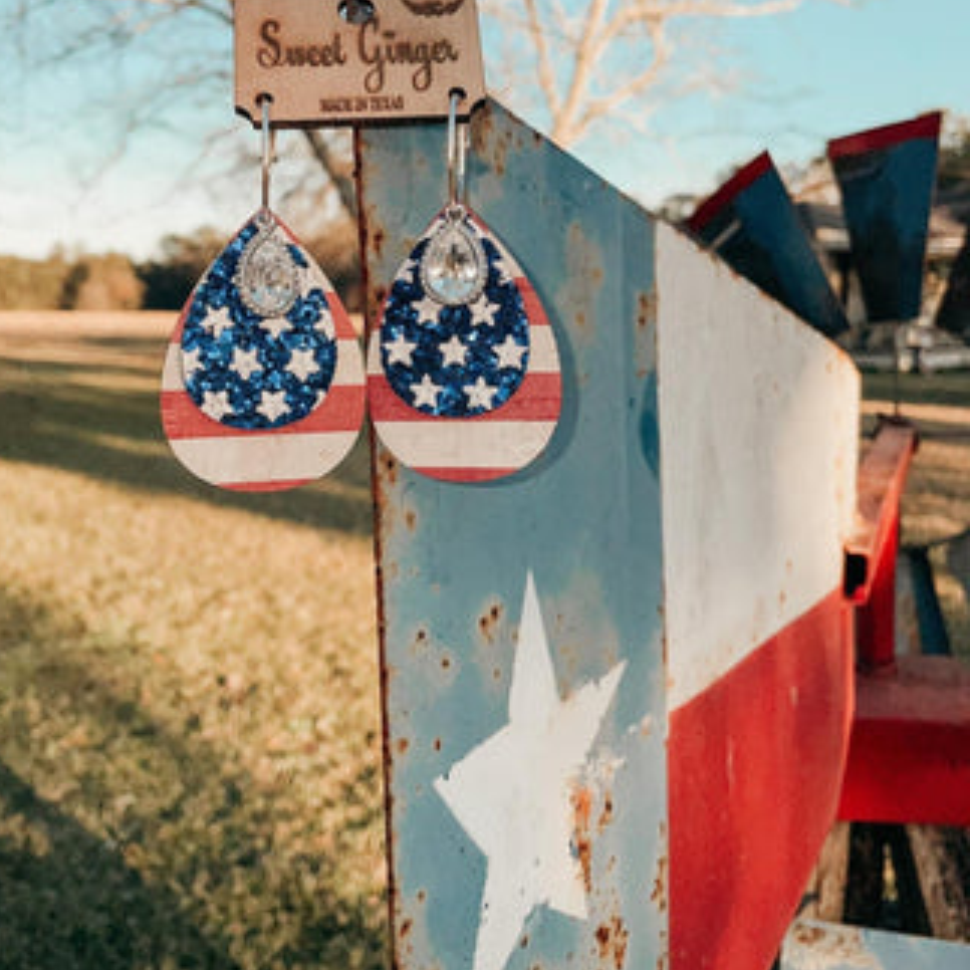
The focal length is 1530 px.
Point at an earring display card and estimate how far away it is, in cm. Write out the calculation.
Location: (356, 55)
Edges: (236, 55), (480, 52)
Size in pixels = √((480 - 236)² + (55 - 52)²) = 244 px
True size ≈ 4.7 cm
Distance = focal length · true size / size in pixels = 1530 · 4.7 / 244 = 29.5 cm
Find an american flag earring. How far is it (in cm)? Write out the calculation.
Location: (462, 347)
Edges: (453, 94), (468, 480)
Size in pixels = √((468 - 453)² + (480 - 94)²) = 386 px
True size ≈ 7.6 cm
Distance = focal length · true size / size in pixels = 1530 · 7.6 / 386 = 30.1 cm
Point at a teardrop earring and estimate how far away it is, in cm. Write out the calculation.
Location: (263, 362)
Edges: (257, 489), (269, 100)
Size in pixels = √((269 - 257)² + (489 - 100)²) = 389 px
True size ≈ 7.6 cm
Distance = focal length · true size / size in pixels = 1530 · 7.6 / 389 = 29.9 cm
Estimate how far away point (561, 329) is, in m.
0.313
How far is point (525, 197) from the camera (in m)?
0.308
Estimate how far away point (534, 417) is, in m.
0.306
